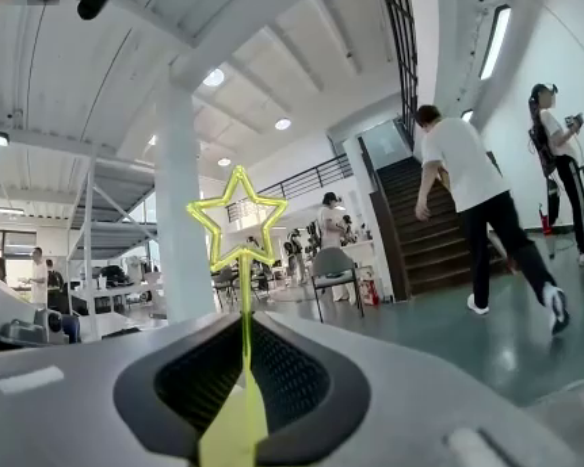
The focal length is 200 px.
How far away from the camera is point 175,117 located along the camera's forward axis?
1.210 meters

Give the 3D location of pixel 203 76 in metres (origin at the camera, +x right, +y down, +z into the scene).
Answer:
(-0.656, -1.254, 1.257)

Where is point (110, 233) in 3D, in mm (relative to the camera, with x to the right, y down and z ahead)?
(-1253, 27, 1095)

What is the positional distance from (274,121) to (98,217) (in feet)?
22.321

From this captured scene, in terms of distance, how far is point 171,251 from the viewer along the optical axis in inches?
40.93

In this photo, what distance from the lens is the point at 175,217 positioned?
1.083 m

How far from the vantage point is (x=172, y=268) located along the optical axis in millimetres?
1029

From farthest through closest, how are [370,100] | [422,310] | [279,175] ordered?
[279,175], [370,100], [422,310]

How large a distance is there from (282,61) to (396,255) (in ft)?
18.635

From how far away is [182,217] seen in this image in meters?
1.121

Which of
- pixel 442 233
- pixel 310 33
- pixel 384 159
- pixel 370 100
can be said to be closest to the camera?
pixel 442 233

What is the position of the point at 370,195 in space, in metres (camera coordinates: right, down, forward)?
(0.921, -0.426, 2.358)

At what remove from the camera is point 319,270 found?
2.023 metres

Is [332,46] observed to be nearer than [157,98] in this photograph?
No

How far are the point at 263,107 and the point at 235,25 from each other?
5856mm

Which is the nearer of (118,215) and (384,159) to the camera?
(118,215)

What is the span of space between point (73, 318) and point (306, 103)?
26.599ft

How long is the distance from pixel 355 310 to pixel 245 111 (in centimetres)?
656.6

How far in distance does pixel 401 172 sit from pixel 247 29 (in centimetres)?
498.2

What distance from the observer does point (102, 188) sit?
1.172 metres

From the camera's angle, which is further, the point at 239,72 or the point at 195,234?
the point at 239,72

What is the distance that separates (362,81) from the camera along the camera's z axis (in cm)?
566.8

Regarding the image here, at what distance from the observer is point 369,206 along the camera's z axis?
95.80 inches
